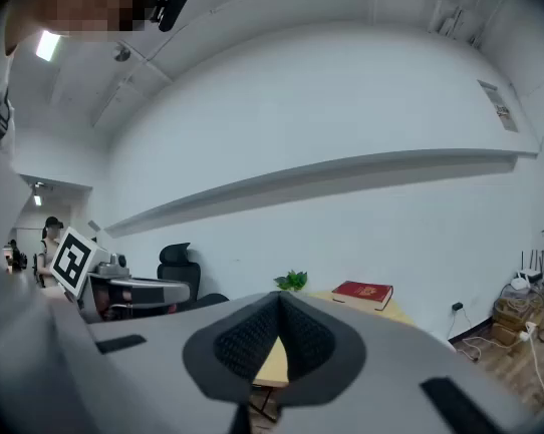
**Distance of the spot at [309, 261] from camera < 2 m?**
Yes

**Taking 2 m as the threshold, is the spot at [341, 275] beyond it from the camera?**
No

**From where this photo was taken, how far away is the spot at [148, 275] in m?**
1.426

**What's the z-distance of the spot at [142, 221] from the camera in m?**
1.482

